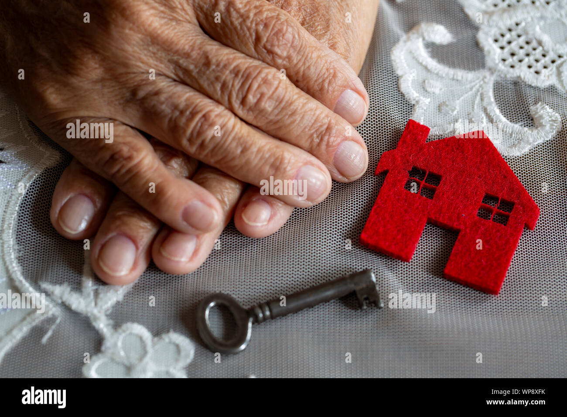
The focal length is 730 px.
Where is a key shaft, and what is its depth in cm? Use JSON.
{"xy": [319, 296], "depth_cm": 26.2}
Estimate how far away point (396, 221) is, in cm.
28.0
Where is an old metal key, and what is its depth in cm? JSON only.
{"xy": [278, 310], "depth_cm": 26.0}
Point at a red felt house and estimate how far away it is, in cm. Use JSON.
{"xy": [452, 203], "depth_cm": 28.1}
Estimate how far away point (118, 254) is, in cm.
26.7
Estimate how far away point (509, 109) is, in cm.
31.3
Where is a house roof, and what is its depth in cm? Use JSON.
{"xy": [461, 165], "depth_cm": 28.9}
